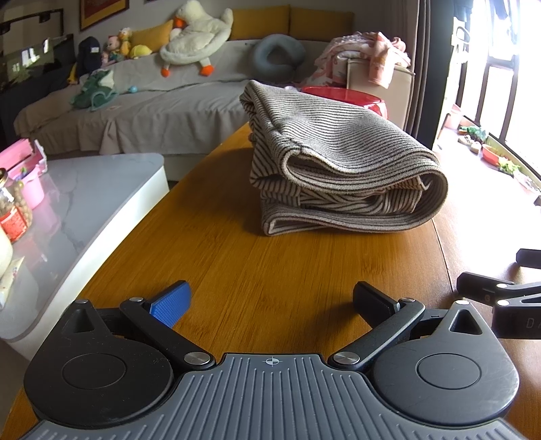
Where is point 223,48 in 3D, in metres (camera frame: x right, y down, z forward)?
(-0.289, -1.058, 1.244)

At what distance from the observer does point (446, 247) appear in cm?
18.6

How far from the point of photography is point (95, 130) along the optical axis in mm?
1053

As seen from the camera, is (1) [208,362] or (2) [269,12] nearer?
(1) [208,362]

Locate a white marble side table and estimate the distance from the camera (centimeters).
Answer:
[85, 210], 42.9 centimeters

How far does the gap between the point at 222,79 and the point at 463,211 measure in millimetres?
1473

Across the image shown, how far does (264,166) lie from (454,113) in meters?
3.67

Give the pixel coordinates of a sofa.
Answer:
(142,108)

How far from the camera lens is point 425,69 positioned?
0.78 m

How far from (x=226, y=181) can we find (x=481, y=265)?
26.9 cm

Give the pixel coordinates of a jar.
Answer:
[14, 210]

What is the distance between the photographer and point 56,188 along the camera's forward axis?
514 millimetres

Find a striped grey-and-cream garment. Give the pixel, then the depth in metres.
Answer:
(342, 162), 0.162 metres

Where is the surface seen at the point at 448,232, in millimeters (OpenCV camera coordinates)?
(171, 8, 202)

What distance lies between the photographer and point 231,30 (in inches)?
49.27

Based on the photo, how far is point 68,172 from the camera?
22.99 inches

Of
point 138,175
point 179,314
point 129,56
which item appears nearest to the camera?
point 179,314

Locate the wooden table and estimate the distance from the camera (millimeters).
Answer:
(257, 271), 172 millimeters

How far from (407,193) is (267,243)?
0.12 metres

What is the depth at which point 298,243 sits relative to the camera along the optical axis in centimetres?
19.3

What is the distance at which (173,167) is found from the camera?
3.635 ft

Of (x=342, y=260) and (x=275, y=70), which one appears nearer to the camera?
(x=342, y=260)
